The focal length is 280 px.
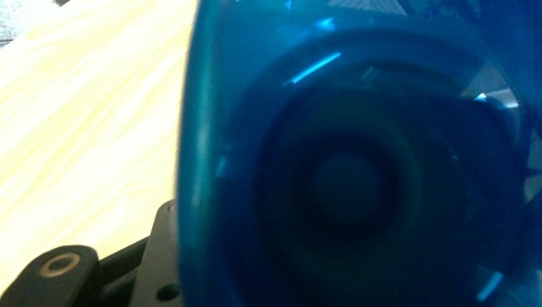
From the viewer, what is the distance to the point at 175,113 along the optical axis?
0.725 feet

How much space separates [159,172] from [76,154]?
0.071m

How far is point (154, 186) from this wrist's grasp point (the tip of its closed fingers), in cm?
13.6

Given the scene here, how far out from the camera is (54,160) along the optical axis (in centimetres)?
21.7

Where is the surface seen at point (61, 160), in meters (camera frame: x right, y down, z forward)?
(-0.165, 0.005, 0.217)

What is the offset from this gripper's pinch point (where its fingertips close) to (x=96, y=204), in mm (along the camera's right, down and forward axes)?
(-140, 30, 93)

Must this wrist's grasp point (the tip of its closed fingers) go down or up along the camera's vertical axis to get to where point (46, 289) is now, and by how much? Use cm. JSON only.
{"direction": "down", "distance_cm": 1.7}

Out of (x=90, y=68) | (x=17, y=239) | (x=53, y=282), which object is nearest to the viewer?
(x=53, y=282)

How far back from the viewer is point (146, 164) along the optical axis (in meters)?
0.212

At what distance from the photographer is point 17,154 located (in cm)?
22.0

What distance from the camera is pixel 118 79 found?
23.2 centimetres

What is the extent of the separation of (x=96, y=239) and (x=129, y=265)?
166 mm

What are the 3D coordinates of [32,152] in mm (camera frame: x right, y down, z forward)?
(-190, -1, 220)

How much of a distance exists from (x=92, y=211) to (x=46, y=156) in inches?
2.45

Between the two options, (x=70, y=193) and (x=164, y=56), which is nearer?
(x=70, y=193)

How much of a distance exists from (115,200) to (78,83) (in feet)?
0.356

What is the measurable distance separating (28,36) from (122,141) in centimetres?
14.3

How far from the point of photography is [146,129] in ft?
0.718

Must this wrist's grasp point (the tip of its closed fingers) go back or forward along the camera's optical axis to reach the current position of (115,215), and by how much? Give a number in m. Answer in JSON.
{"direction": "forward", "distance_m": 0.090}

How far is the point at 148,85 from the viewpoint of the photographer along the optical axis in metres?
0.229

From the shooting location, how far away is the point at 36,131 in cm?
22.4

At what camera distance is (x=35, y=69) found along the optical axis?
23.9 cm

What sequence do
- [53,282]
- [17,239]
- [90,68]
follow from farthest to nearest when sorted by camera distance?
1. [90,68]
2. [17,239]
3. [53,282]

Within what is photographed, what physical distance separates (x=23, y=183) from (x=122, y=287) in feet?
0.722

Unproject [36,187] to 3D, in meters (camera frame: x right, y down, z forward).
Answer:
(-0.181, 0.026, 0.212)

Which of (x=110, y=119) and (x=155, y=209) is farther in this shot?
(x=110, y=119)
